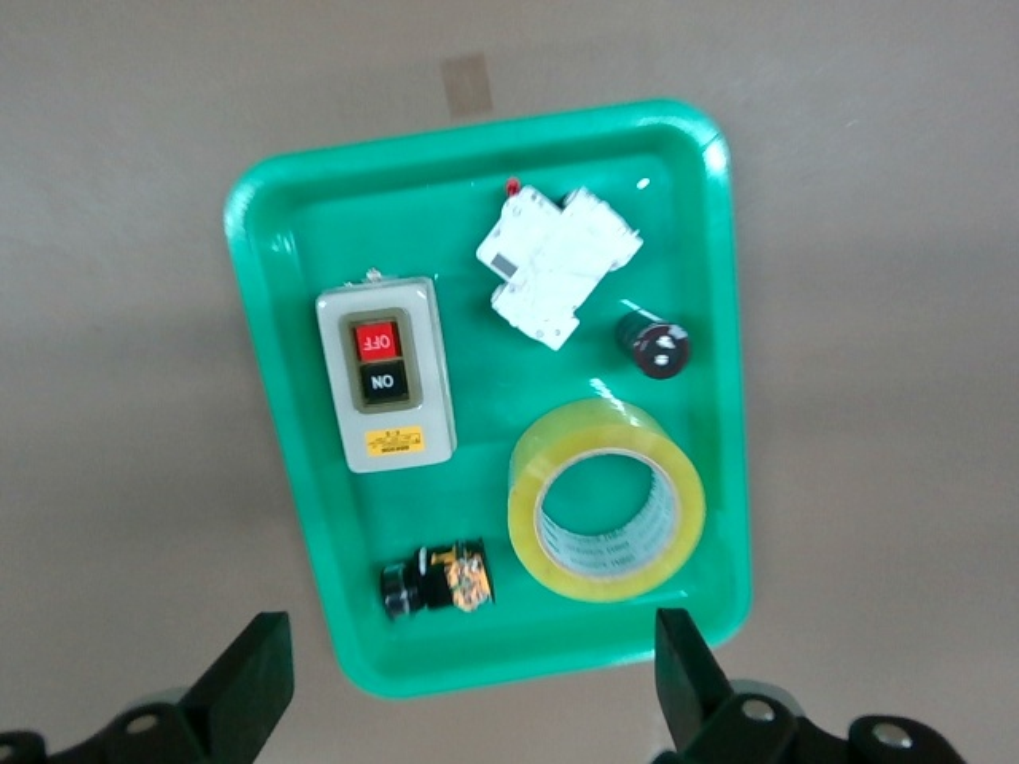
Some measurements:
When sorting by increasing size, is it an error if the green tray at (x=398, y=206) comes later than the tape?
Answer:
no
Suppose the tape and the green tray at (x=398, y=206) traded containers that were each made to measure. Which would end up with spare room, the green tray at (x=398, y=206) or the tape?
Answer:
the tape
